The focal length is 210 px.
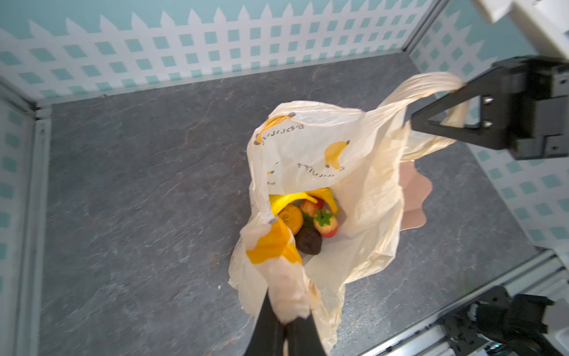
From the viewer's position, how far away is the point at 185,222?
456 millimetres

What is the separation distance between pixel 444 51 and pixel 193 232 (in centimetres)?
92.5

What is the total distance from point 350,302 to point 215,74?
26.62 inches

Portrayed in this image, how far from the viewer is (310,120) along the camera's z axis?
0.224 m

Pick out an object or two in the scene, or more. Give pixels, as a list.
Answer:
- plastic bag (305, 138)

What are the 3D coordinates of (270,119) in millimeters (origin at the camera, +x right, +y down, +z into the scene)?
(-14, -56, 207)

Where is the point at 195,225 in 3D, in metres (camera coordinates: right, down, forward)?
(-0.197, 0.098, 0.456)

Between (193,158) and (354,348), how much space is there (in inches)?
20.60

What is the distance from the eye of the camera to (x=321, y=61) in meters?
0.703

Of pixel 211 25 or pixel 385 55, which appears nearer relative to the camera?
pixel 211 25

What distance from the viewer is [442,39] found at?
2.220 ft

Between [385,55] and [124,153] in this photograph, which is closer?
[124,153]

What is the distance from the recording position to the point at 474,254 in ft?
1.712

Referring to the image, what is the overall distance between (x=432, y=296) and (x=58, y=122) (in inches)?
37.60

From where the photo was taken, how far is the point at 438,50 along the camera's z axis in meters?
0.699

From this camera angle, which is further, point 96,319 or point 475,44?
point 475,44

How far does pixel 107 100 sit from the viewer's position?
20.76 inches

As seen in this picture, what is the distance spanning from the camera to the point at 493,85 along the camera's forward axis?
17.8 cm
